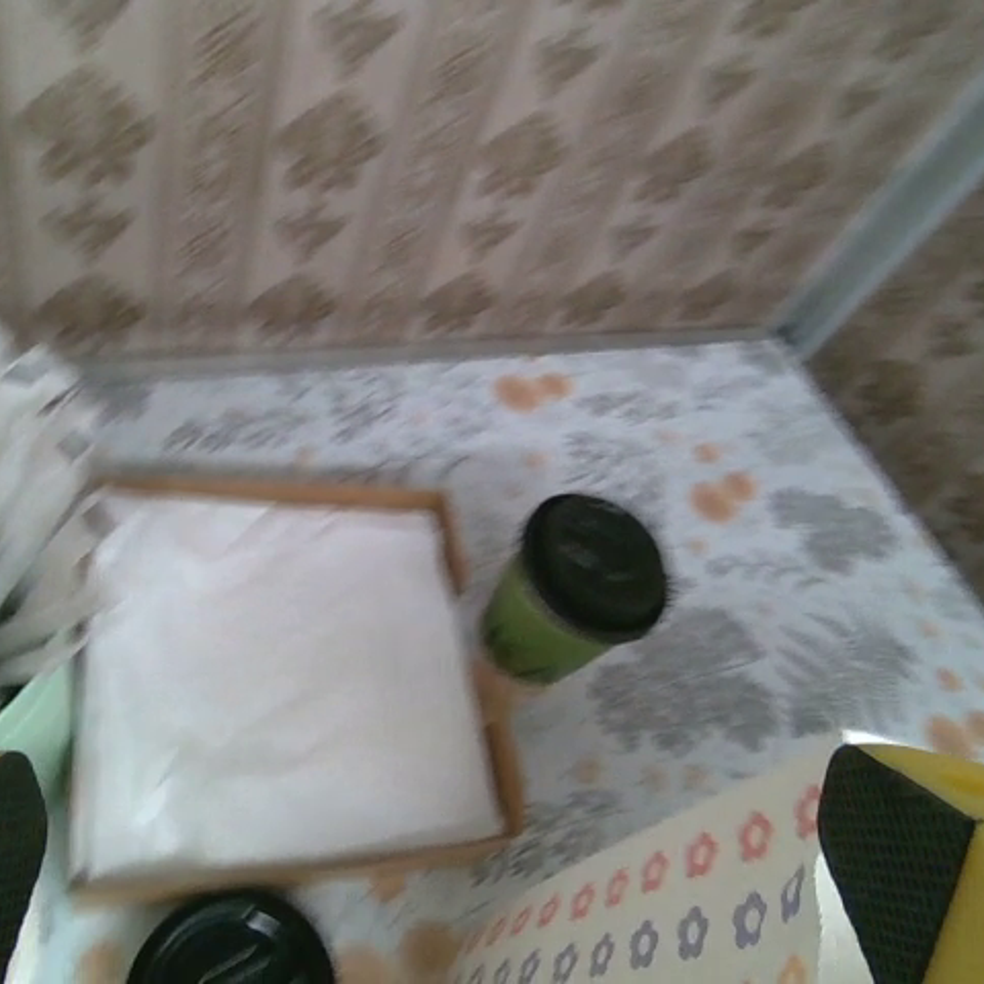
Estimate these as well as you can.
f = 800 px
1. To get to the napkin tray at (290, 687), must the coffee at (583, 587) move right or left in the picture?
left
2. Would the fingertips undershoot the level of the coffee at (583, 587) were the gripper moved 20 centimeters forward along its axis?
yes
